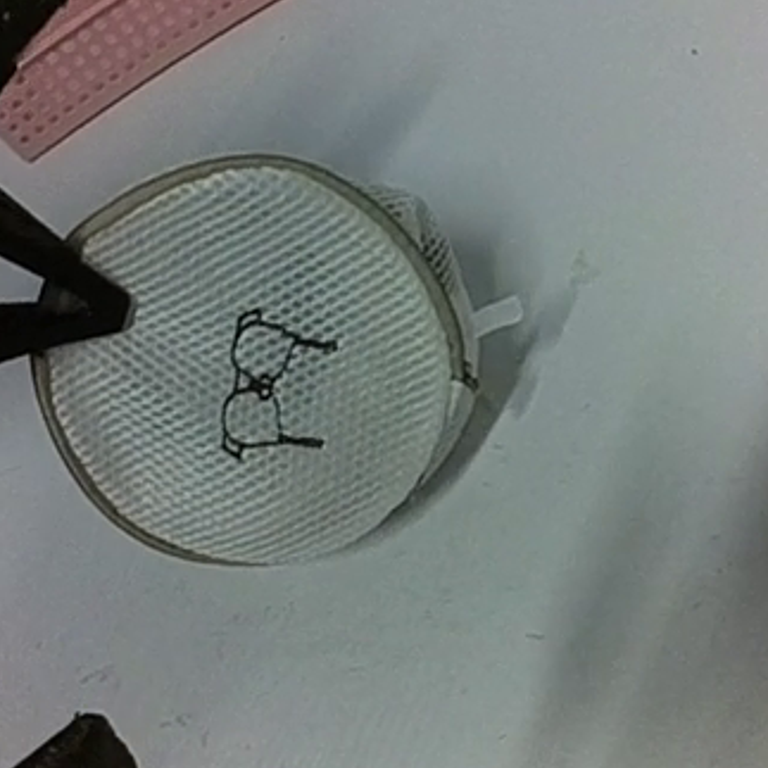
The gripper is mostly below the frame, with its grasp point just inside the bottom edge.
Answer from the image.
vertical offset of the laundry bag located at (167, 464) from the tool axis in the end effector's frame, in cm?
It's 7.7 centimeters down.

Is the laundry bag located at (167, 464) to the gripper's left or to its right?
From what I can see, left.

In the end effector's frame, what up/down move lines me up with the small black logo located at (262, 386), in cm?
Go 5.2 centimeters down.

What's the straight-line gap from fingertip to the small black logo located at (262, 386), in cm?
roughly 22.1 centimeters

